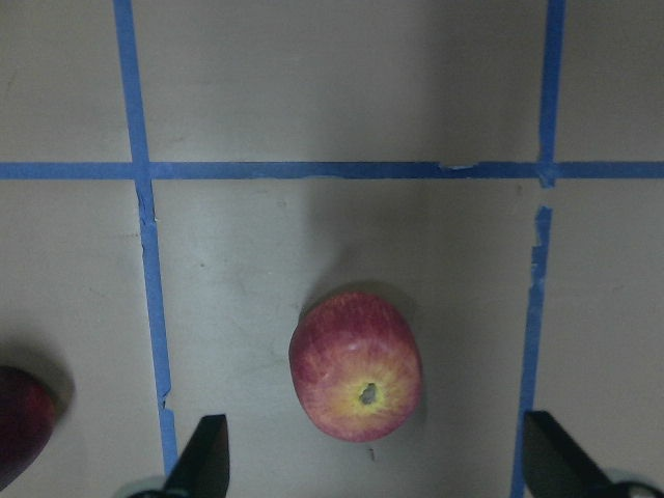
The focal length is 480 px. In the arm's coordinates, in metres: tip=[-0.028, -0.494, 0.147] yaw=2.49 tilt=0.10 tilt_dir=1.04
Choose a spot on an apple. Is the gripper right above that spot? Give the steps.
Apple: pixel (354, 355)
Going straight down, the gripper lands at: (356, 319)
Offset right in the image ≈ -0.002 m
Offset up in the image ≈ -0.013 m
Image right, in the arm's axes = (cos(yaw), sin(yaw)) = (cos(2.49), sin(2.49)) = (-0.795, 0.606)
Image up, in the arm's axes = (-sin(yaw), cos(yaw)) = (-0.606, -0.795)
Move = offset right × image right + offset up × image up = -0.002 × (-0.795, 0.606) + (-0.013) × (-0.606, -0.795) = (0.009, 0.009) m
Target = tip + move = (-0.028, -0.494) + (0.009, 0.009) = (-0.019, -0.485) m
Distance to move = √(0.009² + 0.009²) = 0.013 m
Lined up (within 0.02 m)? 0.013 < 0.02, so yes
